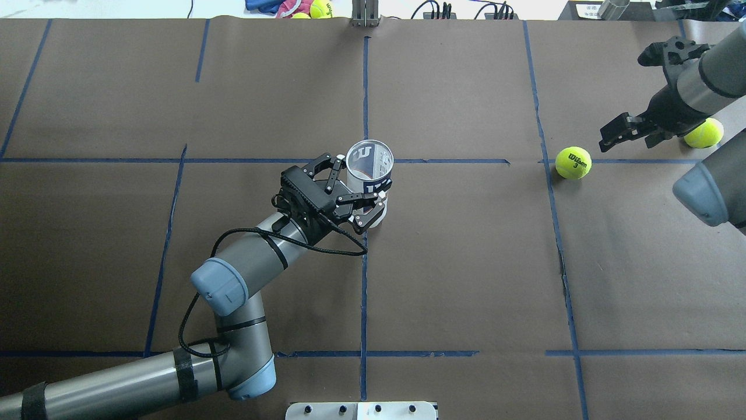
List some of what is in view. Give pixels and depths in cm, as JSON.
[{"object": "small metal cup", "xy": [608, 7], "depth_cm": 107.4}, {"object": "blue cloth", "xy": [271, 6], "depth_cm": 117.3}, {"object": "black power strip", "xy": [429, 10], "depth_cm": 114.3}, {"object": "pink cloth", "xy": [285, 7], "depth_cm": 116.7}, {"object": "aluminium frame post", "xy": [365, 13], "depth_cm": 99.1}]
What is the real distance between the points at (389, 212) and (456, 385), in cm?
35.5
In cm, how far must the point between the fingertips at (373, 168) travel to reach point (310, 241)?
17.6
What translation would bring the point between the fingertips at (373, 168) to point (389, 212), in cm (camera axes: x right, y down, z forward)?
3.4, 7.5, 16.5
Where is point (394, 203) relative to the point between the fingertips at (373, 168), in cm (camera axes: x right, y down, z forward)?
4.5, 5.8, 17.1
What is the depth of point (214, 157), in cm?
89.3
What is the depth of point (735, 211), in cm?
50.6
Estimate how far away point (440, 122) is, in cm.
93.3
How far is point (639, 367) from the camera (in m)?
0.755
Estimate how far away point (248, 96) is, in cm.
95.1
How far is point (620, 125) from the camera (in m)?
0.659
